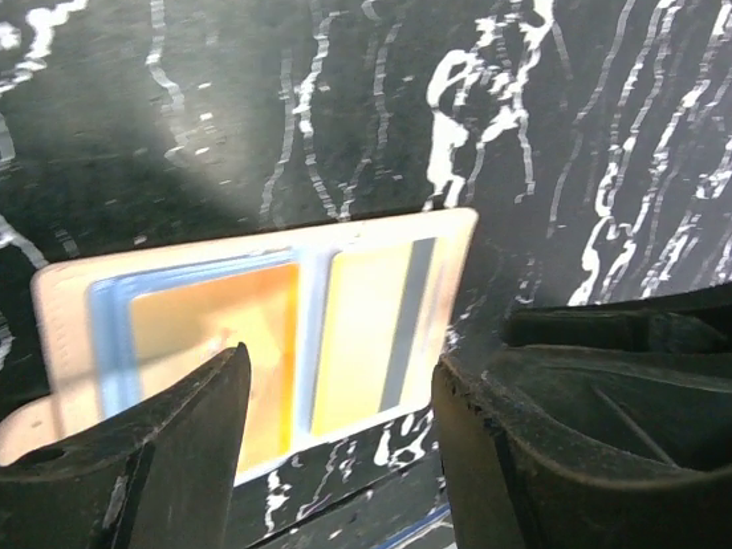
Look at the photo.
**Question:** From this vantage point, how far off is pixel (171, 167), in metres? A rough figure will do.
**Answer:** 0.14 metres

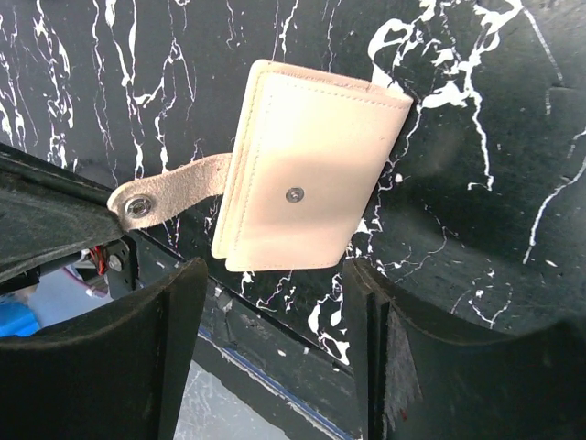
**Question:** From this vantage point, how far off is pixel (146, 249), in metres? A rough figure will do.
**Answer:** 0.36 metres

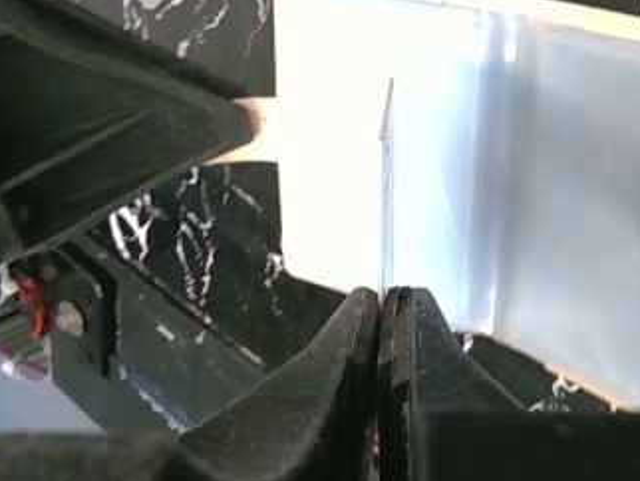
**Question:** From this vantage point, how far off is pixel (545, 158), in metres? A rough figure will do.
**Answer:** 0.20 metres

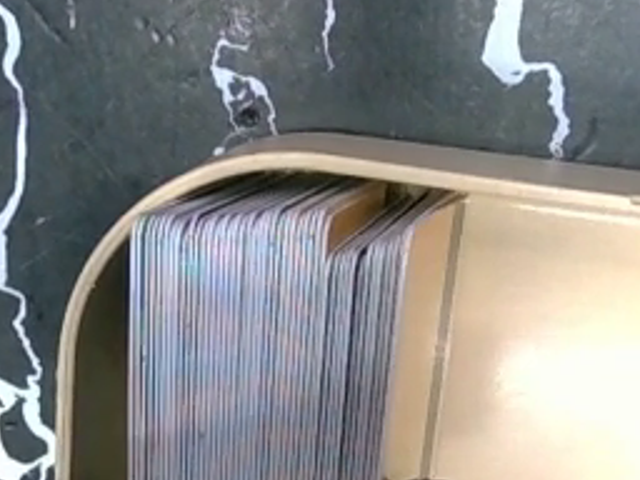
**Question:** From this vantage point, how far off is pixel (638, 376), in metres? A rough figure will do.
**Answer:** 0.19 metres

